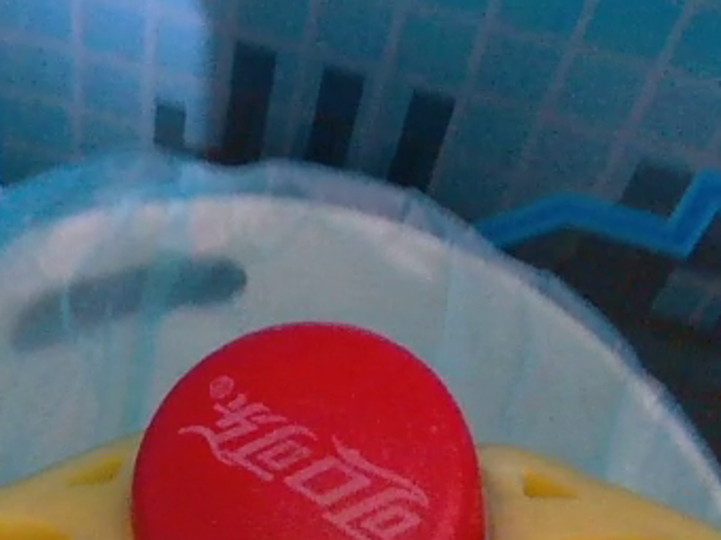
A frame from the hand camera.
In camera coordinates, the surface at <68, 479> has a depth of 8.0 centimeters.
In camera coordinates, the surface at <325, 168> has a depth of 41.7 centimeters.
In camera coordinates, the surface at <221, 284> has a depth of 30.2 centimeters.
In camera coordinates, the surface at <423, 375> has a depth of 7.6 centimeters.
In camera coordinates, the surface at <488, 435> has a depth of 31.8 centimeters.
